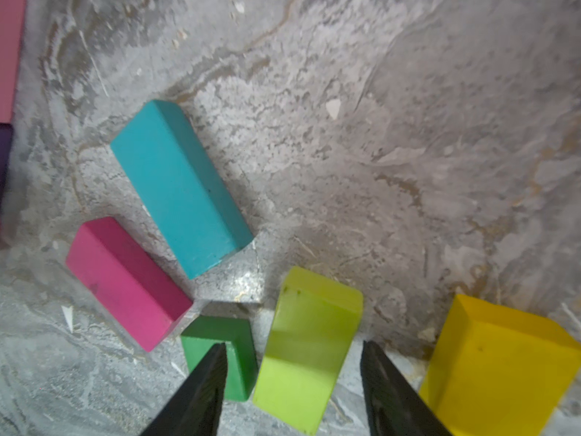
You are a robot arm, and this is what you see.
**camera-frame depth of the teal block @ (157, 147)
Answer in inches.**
around 3.6 in

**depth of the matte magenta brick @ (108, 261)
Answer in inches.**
around 4.5 in

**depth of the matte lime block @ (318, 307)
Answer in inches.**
around 3.4 in

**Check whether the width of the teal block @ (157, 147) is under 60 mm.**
yes

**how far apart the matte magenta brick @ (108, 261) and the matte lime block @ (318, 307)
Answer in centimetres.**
around 10.0 cm

